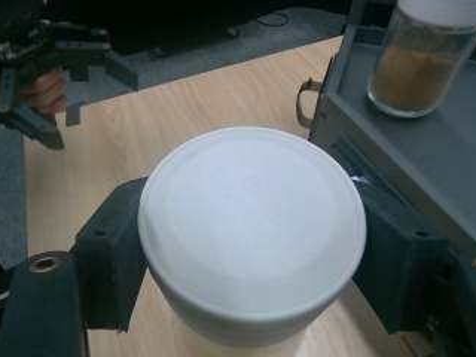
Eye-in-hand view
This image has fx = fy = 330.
Operator: Suppose someone stood far beyond both objects, looking straight back toward the camera. Which would be nearer to them, the lid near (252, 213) or the spice jar?
Robot: the spice jar
Operator: A pointer held at the lid should indicate the spice jar. Which way in the image does it aim horizontally, right or left?
Robot: right
Operator: Suppose the lid is dragged straight away from the spice jar. Which way does it move in the camera's view, right or left?
Robot: left
